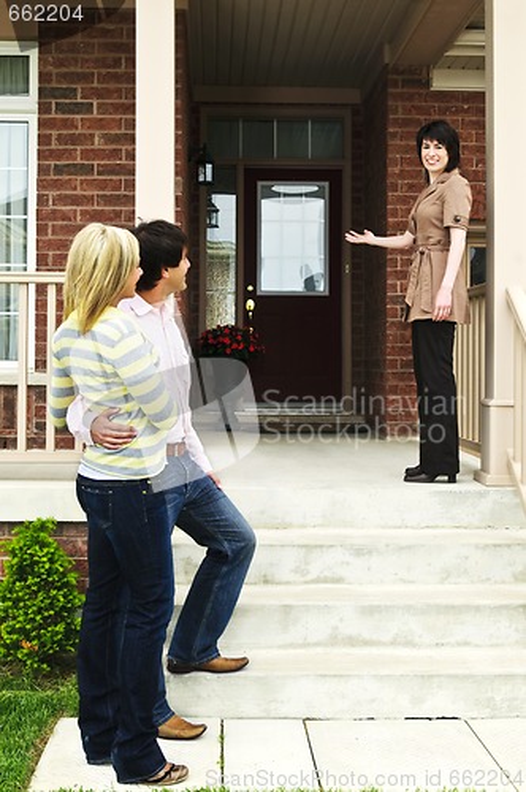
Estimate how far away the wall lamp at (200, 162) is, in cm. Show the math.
Edges: (199, 147), (210, 186)
Physical size ≈ 33.1 cm
Apparent size = √((210 − 199)² + (186 − 147)²) = 41 px
Focal length ≈ 920 px
Distance = focal length × physical size ÷ apparent size = 920 × 33.1 ÷ 41 = 742.7 cm
